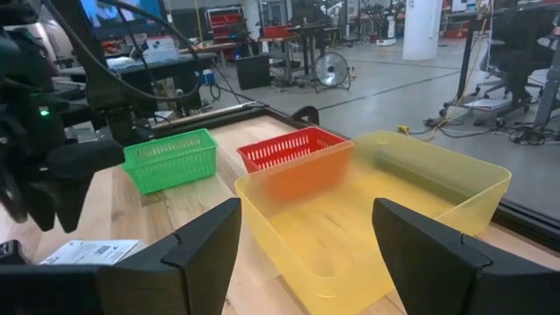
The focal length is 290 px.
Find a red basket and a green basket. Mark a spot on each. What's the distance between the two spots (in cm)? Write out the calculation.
Red basket: at (263, 154), depth ≈ 47.5 cm
Green basket: at (170, 161), depth ≈ 46.2 cm
Gap across the image ≈ 15.2 cm
Depth gap = 47.5 − 46.2 = 1.3 cm
Total distance = √(gap across the image² + depth gap²) = √(15.2² + 1.3²) = 15.3 cm
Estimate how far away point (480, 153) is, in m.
2.25
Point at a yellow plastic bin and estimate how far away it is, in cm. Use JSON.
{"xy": [313, 233], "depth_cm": 34.3}
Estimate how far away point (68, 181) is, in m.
0.30
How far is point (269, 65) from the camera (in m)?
4.88
